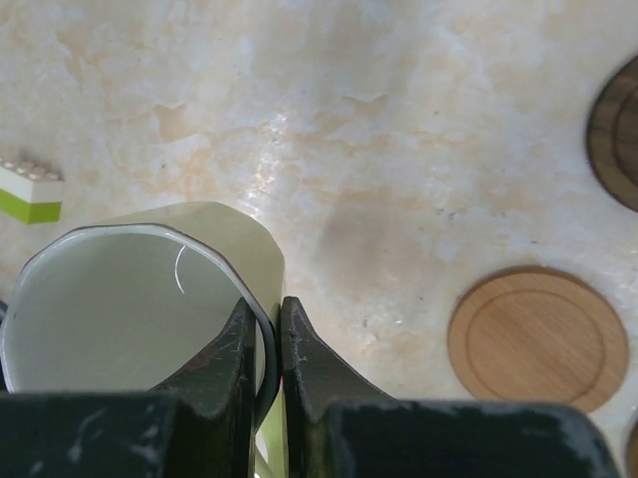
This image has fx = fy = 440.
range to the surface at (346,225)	29.3 cm.
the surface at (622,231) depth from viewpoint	24.3 cm.
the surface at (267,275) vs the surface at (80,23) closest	The surface at (267,275).
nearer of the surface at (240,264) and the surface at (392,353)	The surface at (240,264).
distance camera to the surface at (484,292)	26.3 cm.
